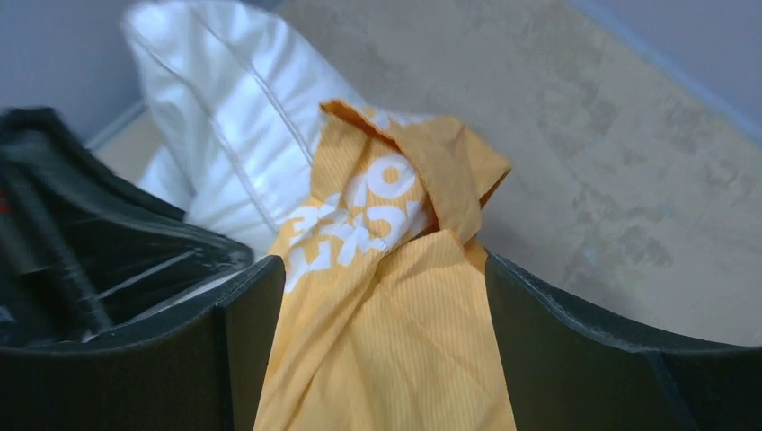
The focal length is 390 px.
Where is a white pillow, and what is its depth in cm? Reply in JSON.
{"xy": [236, 78], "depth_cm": 21.4}
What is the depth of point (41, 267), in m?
0.158
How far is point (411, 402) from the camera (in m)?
0.177
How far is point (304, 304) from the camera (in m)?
0.190
